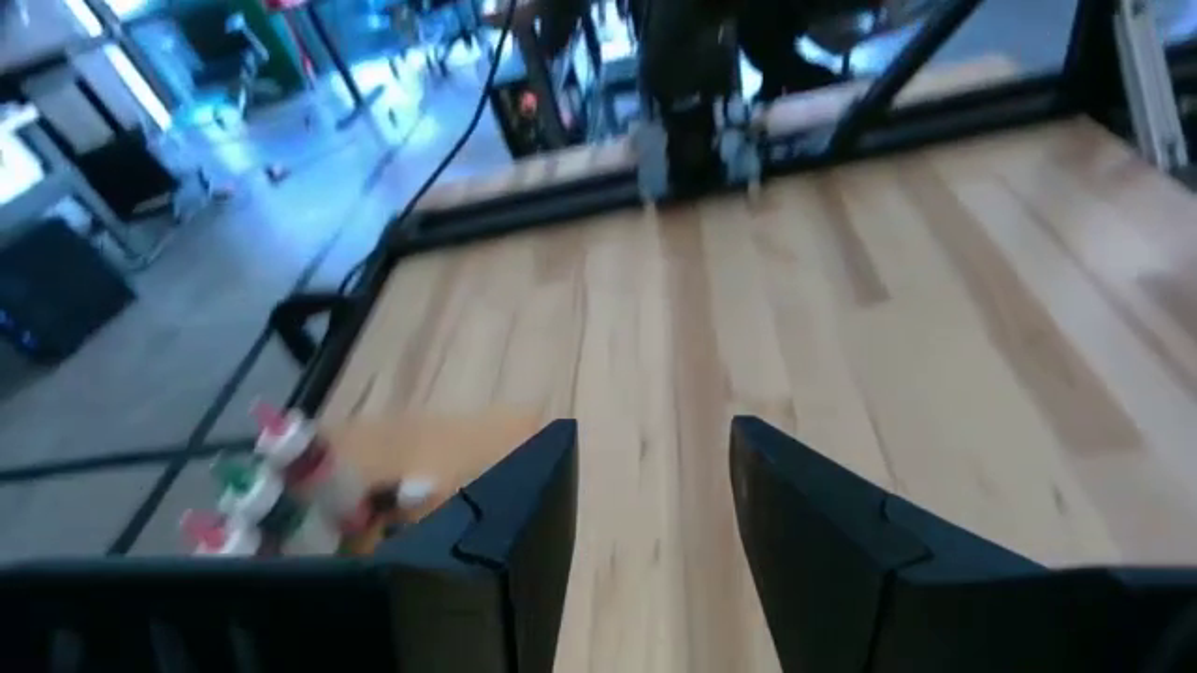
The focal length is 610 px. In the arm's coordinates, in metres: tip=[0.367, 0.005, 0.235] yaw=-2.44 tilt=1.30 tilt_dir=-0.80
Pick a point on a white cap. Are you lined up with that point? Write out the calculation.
White cap: pixel (281, 447)
Where the gripper would land if lowered vertically: below the picture
Gap right in the picture ~ -0.248 m
Gap up in the picture ~ 0.184 m
Picture right, in the arm's axes = (cos(yaw), sin(yaw)) = (cos(-2.44), sin(-2.44)) = (-0.764, -0.645)
Picture up, in the arm's axes = (-sin(yaw), cos(yaw)) = (0.645, -0.764)
Move = gap right * picture right + gap up * picture up = -0.248 * (-0.764, -0.645) + 0.184 * (0.645, -0.764) = (0.308, 0.019) m
Goal = tip + move = (0.367, 0.005) + (0.308, 0.019) = (0.675, 0.024) m
Distance to move = sqrt(0.308**2 + 0.019**2) = 0.309 m
Lined up (within 0.02 m)? 0.309 >= 0.02, so no
